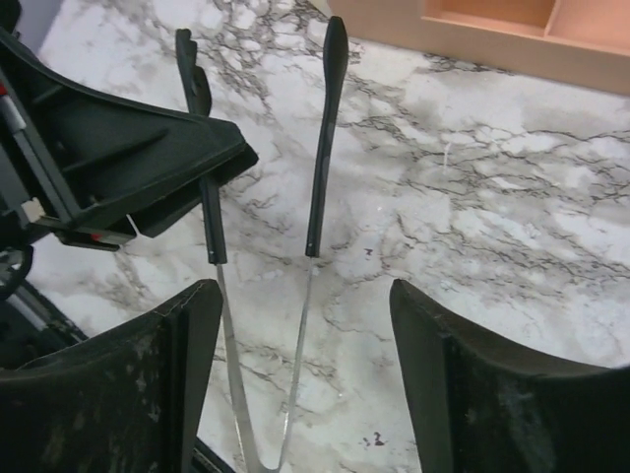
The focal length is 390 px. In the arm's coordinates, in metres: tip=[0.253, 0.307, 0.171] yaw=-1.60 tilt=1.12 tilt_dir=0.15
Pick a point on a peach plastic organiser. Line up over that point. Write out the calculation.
Peach plastic organiser: at (574, 41)
Going straight down, the gripper lands at: (386, 305)
Gap right in the image ≈ 0.135 m
Gap up in the image ≈ 0.152 m
Image right, in the arm's axes = (cos(yaw), sin(yaw)) = (cos(-1.60), sin(-1.60)) = (-0.029, -1.000)
Image up, in the arm's axes = (-sin(yaw), cos(yaw)) = (1.000, -0.029)
Move = gap right * image right + gap up * image up = 0.135 * (-0.029, -1.000) + 0.152 * (1.000, -0.029) = (0.148, -0.139) m
Goal = tip + move = (0.253, 0.307) + (0.148, -0.139) = (0.401, 0.168) m
Distance to move = sqrt(0.148^2 + (-0.139)^2) = 0.203 m
Already lined up (within 0.02 m)? 0.203 >= 0.02, so no
